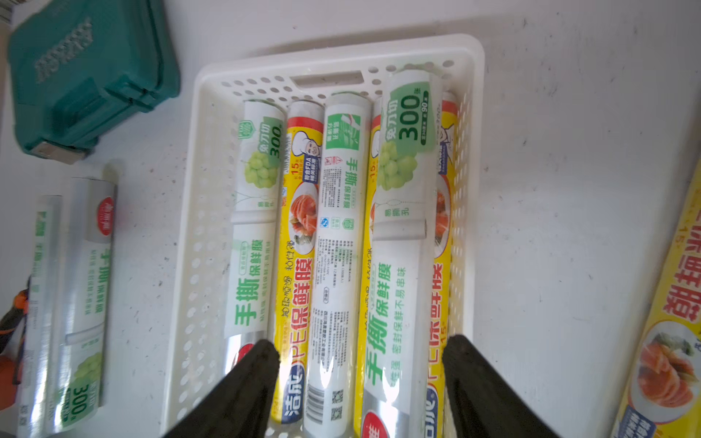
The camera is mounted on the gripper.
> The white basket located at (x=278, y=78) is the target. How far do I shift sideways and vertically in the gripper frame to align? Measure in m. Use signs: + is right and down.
-0.071, -0.093
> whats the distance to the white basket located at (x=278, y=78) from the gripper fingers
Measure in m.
0.227
